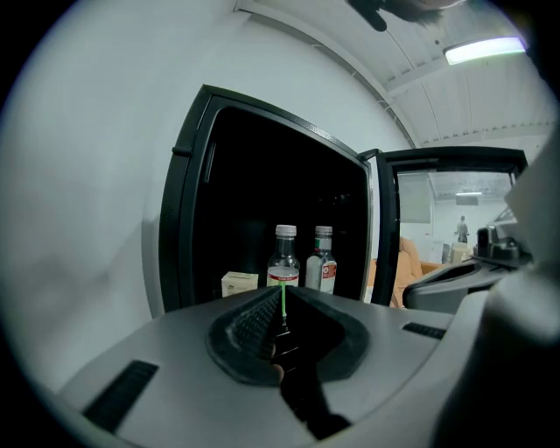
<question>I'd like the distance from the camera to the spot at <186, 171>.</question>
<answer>113 millimetres.</answer>
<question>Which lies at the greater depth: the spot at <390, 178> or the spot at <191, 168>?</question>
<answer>The spot at <390, 178>.</answer>
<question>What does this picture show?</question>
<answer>A wide-angle view from a gripper facing an open black cabinet or small fridge that holds two bottles and a small pale box, in a white-walled room.</answer>
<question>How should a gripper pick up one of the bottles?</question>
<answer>Grip its body gently, keeping it upright</answer>
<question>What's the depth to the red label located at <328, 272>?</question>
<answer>271 millimetres.</answer>
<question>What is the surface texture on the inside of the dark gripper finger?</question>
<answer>A fine grid of small bumps or ridges</answer>
